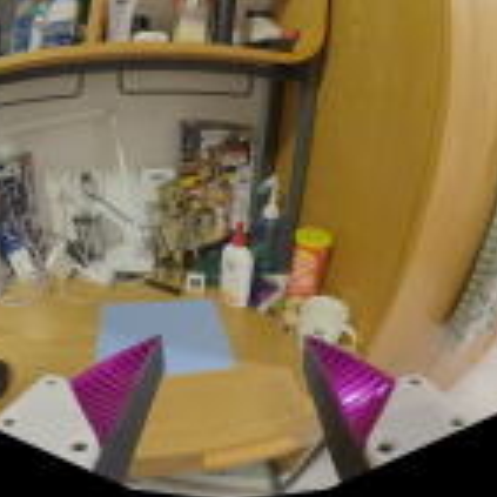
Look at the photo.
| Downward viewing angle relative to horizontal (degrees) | 31° |
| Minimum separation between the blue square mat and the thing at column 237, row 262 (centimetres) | 3.2 cm |
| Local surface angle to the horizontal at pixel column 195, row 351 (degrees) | 0° |
